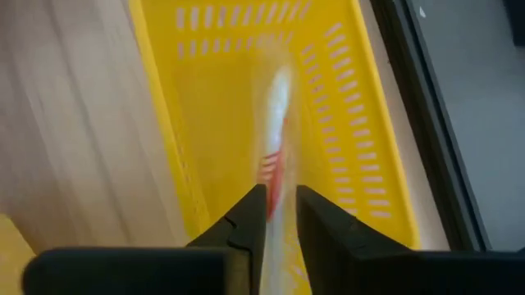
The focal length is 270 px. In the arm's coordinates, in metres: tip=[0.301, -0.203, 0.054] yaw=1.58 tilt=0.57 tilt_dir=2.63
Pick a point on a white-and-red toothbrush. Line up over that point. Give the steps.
White-and-red toothbrush: at (275, 147)
Spot straight below the gripper: (270, 192)
Error right in the image ≈ 0.008 m
Error up in the image ≈ 0.024 m
Image right, in the arm's axes = (cos(yaw), sin(yaw)) = (cos(1.58), sin(1.58)) = (-0.009, 1.000)
Image up, in the arm's axes = (-sin(yaw), cos(yaw)) = (-1.000, -0.009)
Move = error right · image right + error up · image up = 0.008 · (-0.009, 1.000) + 0.024 · (-1.000, -0.009) = (-0.024, 0.008) m
Target = tip + move = (0.301, -0.203) + (-0.024, 0.008) = (0.277, -0.195) m
Length of the move = √((-0.024)² + 0.008²) = 0.025 m
Lined up before moving (within 0.02 m)? 0.025 ≥ 0.02, so no
